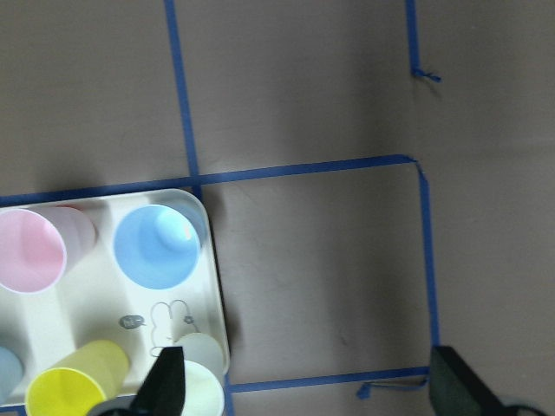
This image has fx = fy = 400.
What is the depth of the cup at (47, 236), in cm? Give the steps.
Physical size ≈ 6.9 cm
Opposite edges: (47, 207), (47, 288)
Apparent size = 288 − 207 = 81 px
Distance from the camera = focal length × physical size / apparent size = 400 × 6.9 / 81 = 34.1 cm
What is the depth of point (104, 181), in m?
0.366
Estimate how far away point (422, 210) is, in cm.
36.2
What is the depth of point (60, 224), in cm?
33.5
